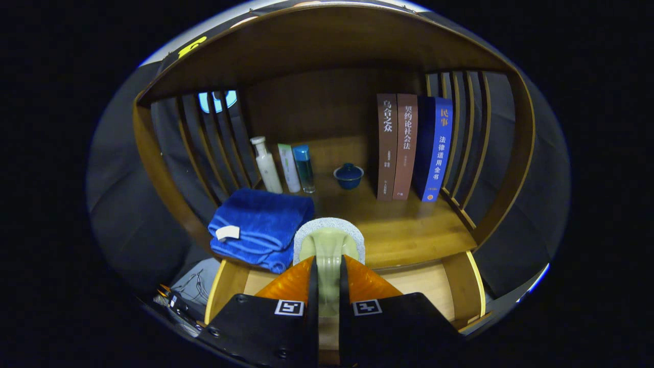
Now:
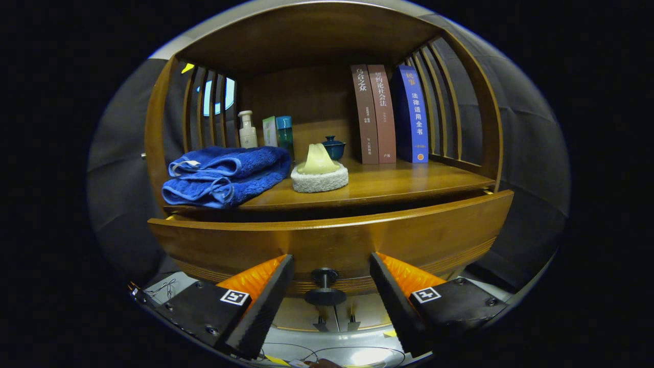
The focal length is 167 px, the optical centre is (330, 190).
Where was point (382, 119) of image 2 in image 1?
[402, 163]
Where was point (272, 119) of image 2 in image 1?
[288, 148]
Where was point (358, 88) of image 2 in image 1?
[383, 127]
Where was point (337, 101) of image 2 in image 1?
[357, 115]
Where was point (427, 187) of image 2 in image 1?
[417, 258]
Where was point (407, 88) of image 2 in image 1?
[437, 129]
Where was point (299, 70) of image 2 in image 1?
[310, 75]
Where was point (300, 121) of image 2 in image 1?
[315, 136]
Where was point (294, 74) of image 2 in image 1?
[305, 80]
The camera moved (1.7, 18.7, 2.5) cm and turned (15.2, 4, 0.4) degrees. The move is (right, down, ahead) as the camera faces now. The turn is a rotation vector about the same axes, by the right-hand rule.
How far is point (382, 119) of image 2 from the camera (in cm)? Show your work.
In image 1: (402, 163)
Lens distortion: too large to triangulate
Estimated depth ~ 30.0 cm
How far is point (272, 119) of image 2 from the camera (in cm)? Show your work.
In image 1: (288, 148)
Lens distortion: too large to triangulate
Estimated depth ~ 36.3 cm
